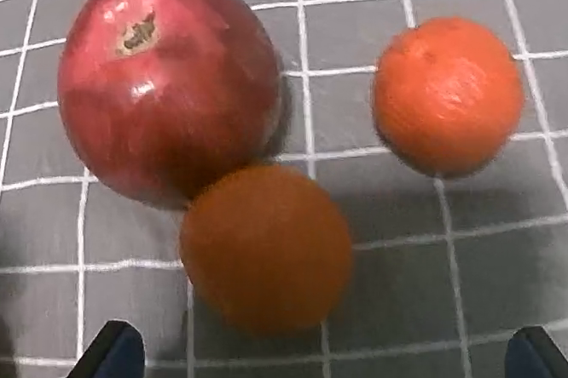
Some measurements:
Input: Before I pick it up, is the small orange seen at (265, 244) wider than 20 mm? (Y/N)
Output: Y
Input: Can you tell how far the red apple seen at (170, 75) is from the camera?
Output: 122 mm
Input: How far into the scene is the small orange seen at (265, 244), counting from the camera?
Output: 124 mm
